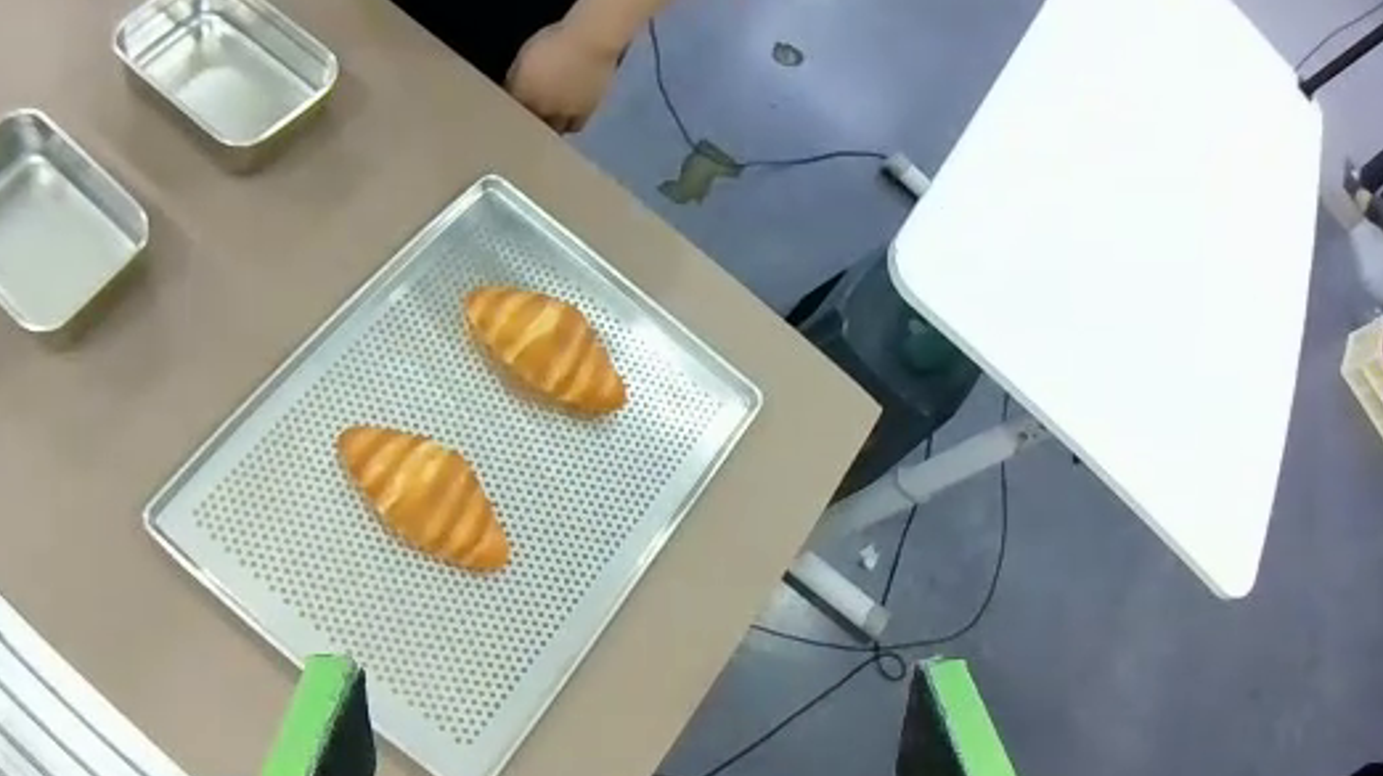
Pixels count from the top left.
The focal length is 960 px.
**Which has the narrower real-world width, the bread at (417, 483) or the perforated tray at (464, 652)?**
bread

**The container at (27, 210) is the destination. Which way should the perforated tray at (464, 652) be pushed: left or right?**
left

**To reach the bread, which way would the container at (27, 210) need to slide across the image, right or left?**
right

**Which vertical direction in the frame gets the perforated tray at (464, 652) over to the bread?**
up

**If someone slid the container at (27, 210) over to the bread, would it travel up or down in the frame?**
down

